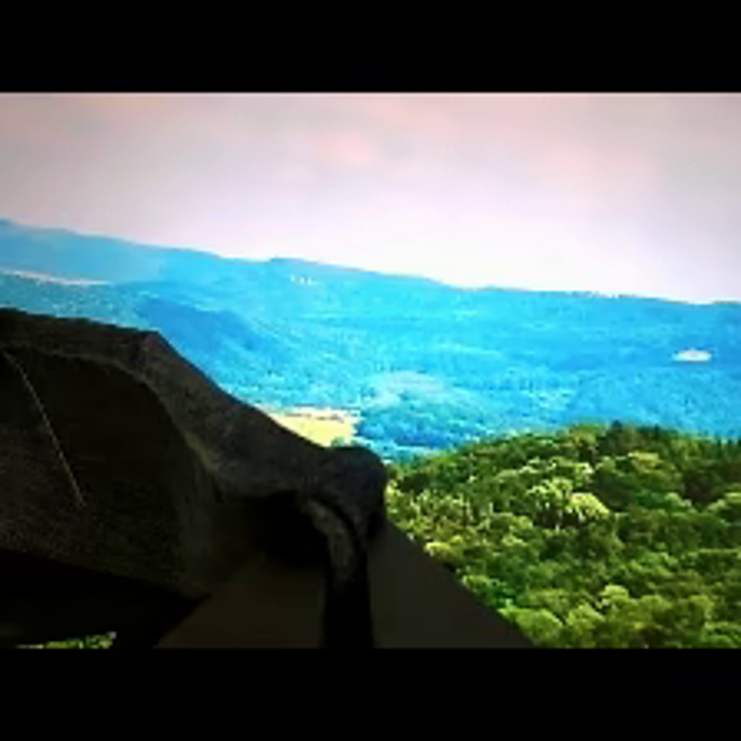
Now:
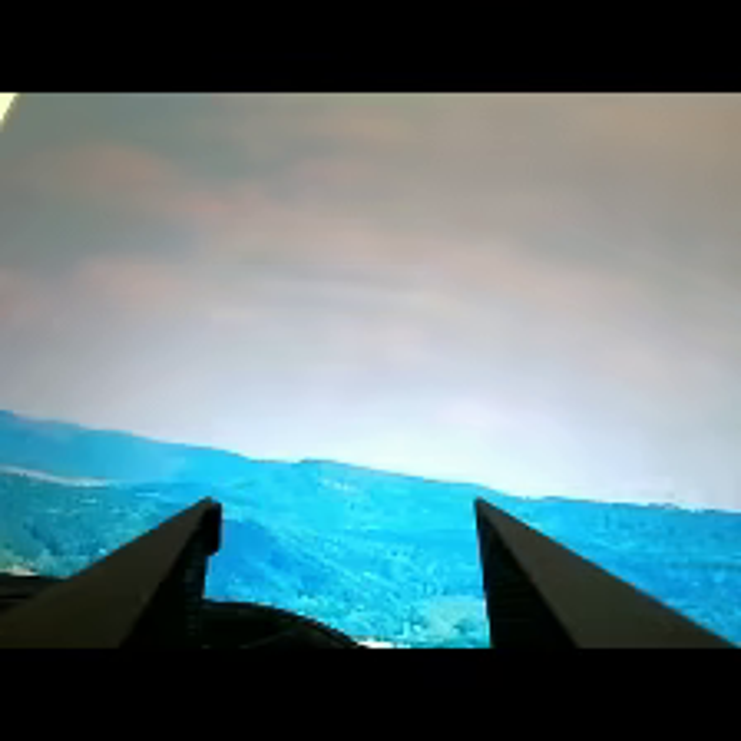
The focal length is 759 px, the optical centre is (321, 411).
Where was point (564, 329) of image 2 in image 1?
[511, 132]
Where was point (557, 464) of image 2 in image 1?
[496, 258]
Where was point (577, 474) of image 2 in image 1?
[512, 267]
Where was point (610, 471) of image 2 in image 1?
[542, 263]
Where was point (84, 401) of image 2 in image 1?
[77, 210]
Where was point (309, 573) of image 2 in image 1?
[277, 355]
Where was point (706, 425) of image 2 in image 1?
[632, 219]
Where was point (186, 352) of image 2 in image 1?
[166, 162]
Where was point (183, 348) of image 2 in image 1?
[163, 159]
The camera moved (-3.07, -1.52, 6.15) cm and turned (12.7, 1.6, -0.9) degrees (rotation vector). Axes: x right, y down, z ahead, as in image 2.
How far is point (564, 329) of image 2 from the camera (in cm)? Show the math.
In image 1: (511, 132)
Lens distortion: small
With the camera's turn undone = (511, 132) rotated by (-12.7, -1.6, 0.9) degrees = (482, 315)
Parallax in x = 482 - 564 = -82 px
Pixels from centre = 482 - 321 = 161 px
Depth = (focal length × move right - pixels from centre × move ahead) / parallax = (759 × (-3.07) - 161 × 6.15) / (-82) = (-2330.13 - 990.15) / (-82) = -3320.28 / (-82) = 40.5 cm
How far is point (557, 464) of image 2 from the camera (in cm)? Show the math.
In image 1: (496, 258)
Lens distortion: small
With the camera's turn undone = (496, 258) rotated by (-12.7, -1.6, 0.9) degrees = (472, 431)
Parallax in x = 472 - 557 = -85 px
Pixels from centre = 472 - 321 = 151 px
Depth = (focal length × move right - pixels from centre × move ahead) / parallax = (759 × (-3.07) - 151 × 6.15) / (-85) = (-2330.13 - 928.65) / (-85) = -3258.78 / (-85) = 38.3 cm
